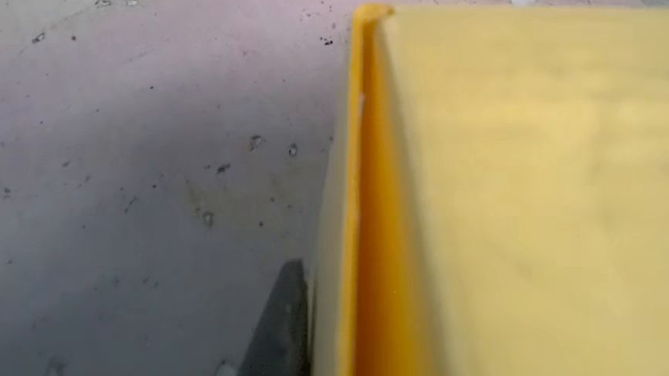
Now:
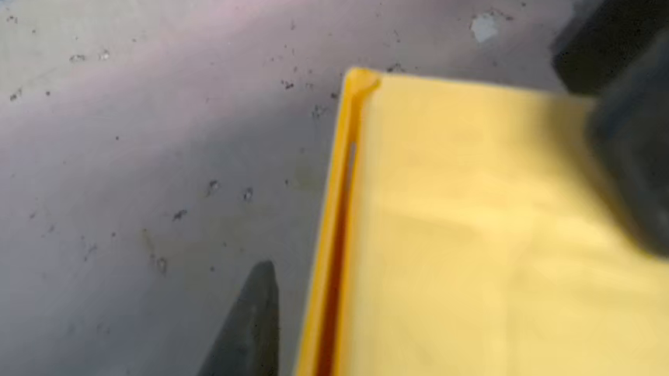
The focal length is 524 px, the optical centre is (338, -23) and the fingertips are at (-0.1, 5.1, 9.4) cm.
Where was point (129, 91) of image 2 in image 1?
[161, 39]
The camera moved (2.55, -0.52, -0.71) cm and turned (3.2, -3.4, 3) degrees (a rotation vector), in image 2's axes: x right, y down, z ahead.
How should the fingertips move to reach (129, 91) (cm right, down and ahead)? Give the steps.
Same point in image 1: (161, 39)
Lens distortion: small
Corrected for the turn = (161, 39) rotated by (-3.2, 3.4, -3) degrees = (198, 76)
Shift in x = 198 - 129 = 69 px
Pixels from centre = 198 - 338 = -140 px
Depth = (focal length × move right - pixels from centre × move ahead) / shift = (524 × 2.55 - (-140) × (-0.71)) / 69 = (1336.2 - 99.4) / 69 = 1236.8 / 69 = 17.9 cm
Right of the camera ≈ -7.2 cm
Down from the camera ≈ 3.6 cm
Offset = (right, down, depth) - fingertips = (-7.2, 3.6, 17.9) - (-0.1, 5.1, 9.4) = (-7.1, -1.5, 8.5) cm
Would closing now pinch that exact spot? no
